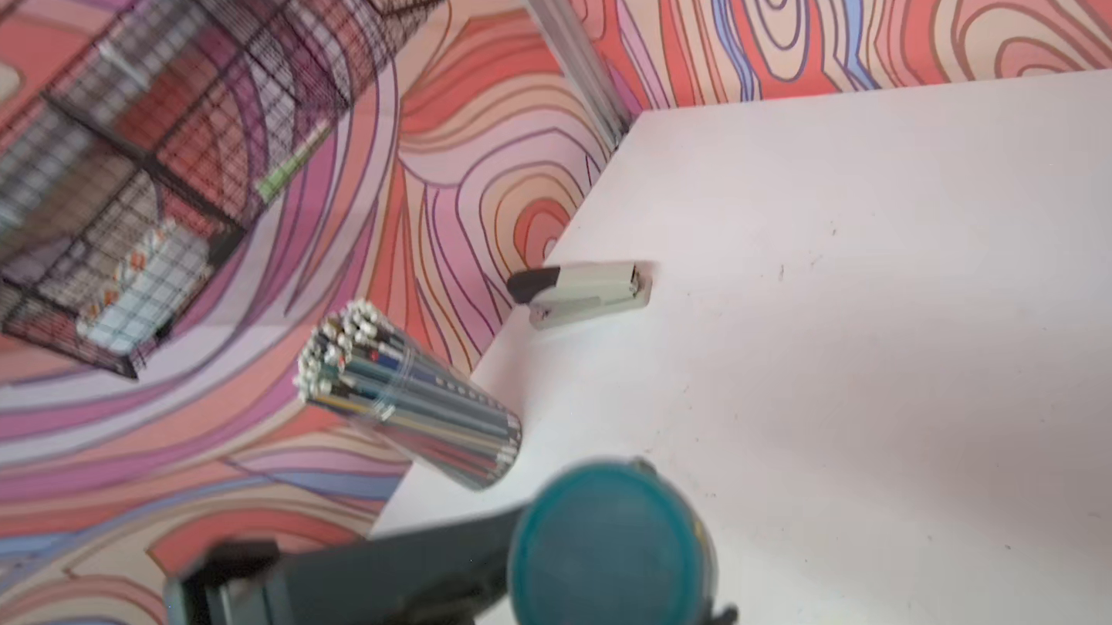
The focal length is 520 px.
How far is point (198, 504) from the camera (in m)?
0.517
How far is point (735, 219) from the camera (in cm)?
50.9
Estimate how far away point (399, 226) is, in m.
0.589
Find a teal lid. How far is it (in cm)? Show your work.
Location: (610, 577)
Opposite edges: (515, 612), (700, 540)
Apparent size = √((700 - 515)² + (612 - 540)²) = 199 px
Physical size ≈ 3.2 cm
Distance = focal length × physical size / apparent size = 520 × 3.2 / 199 = 8.4 cm
